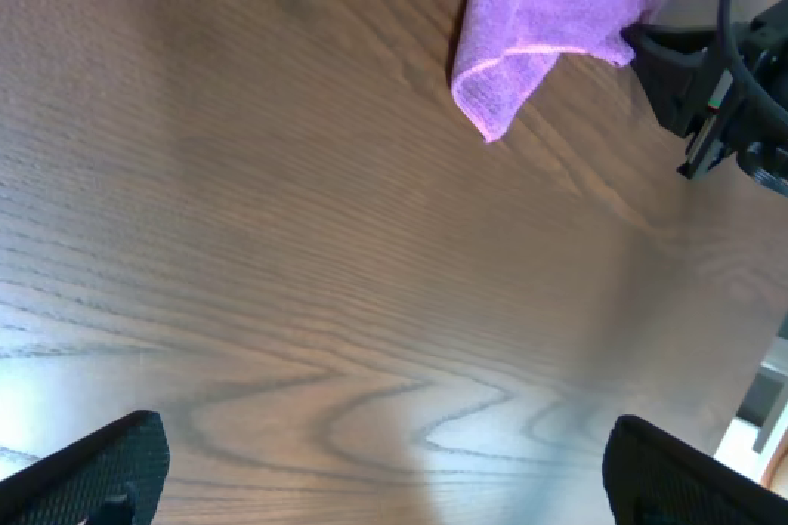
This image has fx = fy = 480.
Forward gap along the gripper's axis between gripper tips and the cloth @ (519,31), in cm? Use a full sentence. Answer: Only counting the approach direction, the cloth @ (519,31) is forward of the fingertip plane by 24.5 centimetres.
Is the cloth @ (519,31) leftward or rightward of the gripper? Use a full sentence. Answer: Relative to the end effector, the cloth @ (519,31) falls on the right.
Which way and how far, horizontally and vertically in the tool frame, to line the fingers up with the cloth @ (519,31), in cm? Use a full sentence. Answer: The alignment correction needed for the cloth @ (519,31) in gripper coordinates is 8.3 centimetres right and 7.3 centimetres up.
